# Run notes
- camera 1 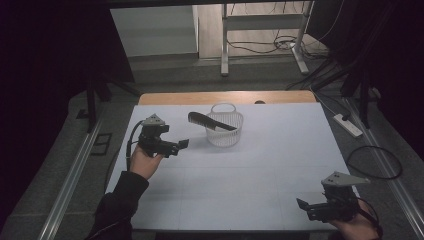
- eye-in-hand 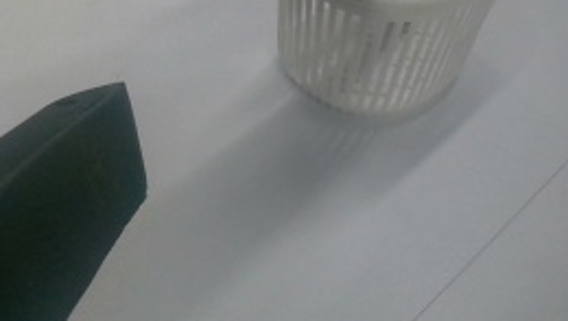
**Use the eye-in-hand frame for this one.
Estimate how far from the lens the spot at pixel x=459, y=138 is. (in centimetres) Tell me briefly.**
Approximately 26.8 centimeters.

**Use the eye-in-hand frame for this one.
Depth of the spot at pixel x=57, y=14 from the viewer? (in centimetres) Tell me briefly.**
Roughly 30.2 centimeters.

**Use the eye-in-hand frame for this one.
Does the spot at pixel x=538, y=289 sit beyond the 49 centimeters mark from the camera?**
Nope

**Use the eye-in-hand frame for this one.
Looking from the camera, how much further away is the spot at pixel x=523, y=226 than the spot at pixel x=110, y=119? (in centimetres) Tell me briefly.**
16.0 centimeters behind.

